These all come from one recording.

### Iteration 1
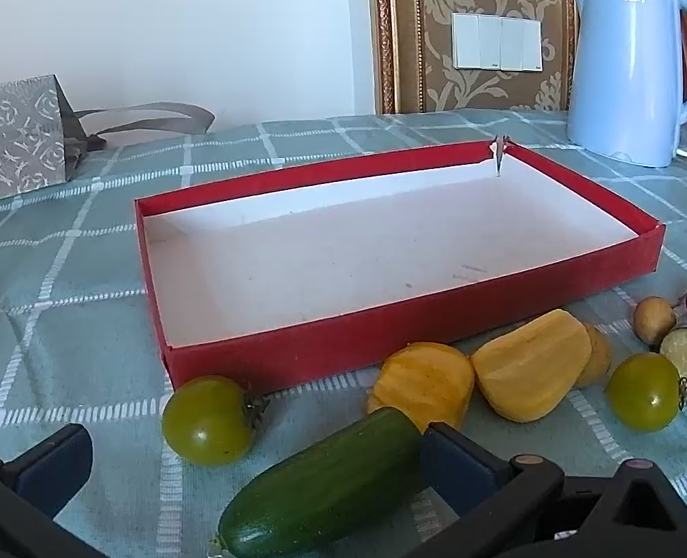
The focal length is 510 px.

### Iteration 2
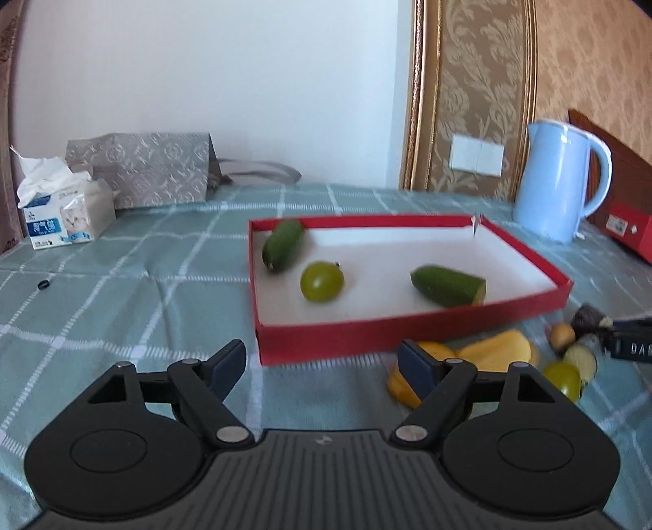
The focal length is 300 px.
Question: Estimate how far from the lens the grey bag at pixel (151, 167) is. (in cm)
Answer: 43.1cm

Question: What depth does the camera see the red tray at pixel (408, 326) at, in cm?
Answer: 19.3cm

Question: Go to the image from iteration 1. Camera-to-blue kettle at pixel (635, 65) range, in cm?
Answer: 49.6cm

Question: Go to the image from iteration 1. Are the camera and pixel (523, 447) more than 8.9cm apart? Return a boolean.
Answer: True

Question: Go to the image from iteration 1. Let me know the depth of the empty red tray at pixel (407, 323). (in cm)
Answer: 22.4cm

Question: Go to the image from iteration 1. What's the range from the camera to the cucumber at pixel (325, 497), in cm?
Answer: 14.1cm

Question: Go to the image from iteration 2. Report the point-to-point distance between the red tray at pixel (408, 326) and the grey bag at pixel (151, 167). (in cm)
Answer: 46.6cm

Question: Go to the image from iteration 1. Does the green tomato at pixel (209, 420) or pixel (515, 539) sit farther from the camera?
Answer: The green tomato at pixel (209, 420)

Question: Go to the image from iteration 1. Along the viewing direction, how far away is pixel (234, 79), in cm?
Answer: 74.9cm

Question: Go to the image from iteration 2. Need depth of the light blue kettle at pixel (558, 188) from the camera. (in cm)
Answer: 43.9cm

